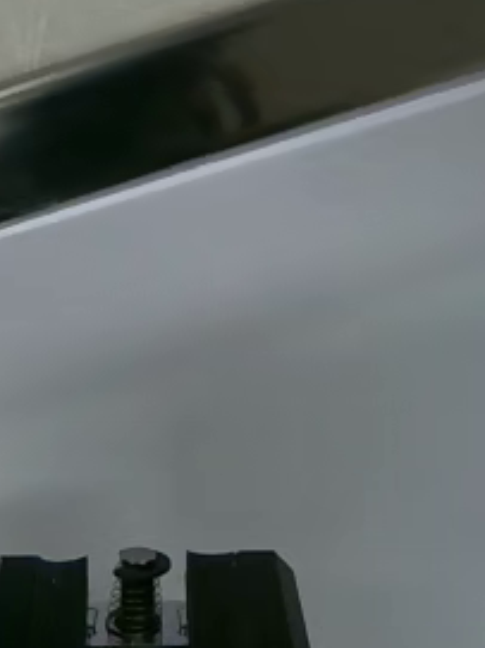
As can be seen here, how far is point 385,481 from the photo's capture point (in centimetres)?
13.7

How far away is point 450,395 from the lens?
0.13 m

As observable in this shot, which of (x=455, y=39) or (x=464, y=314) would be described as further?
(x=464, y=314)

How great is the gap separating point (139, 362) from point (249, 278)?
18 mm

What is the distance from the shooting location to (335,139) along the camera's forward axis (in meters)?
0.11

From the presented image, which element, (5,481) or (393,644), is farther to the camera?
(393,644)

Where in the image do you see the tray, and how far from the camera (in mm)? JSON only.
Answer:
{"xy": [199, 108], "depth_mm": 83}

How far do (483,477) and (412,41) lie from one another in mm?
74

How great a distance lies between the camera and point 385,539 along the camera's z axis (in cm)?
14.1

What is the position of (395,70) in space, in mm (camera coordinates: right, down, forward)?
(14, -23, 85)

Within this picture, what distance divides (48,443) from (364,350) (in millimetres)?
43

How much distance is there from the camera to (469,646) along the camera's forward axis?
0.498ft

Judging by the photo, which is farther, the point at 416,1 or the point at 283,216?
the point at 283,216

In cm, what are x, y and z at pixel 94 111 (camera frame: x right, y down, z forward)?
(-1.3, -1.9, 8.2)

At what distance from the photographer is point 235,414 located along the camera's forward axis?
12.9cm

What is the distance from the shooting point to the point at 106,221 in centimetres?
11.4

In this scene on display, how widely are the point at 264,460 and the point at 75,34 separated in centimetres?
6.2

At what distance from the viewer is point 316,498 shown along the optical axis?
0.447 ft
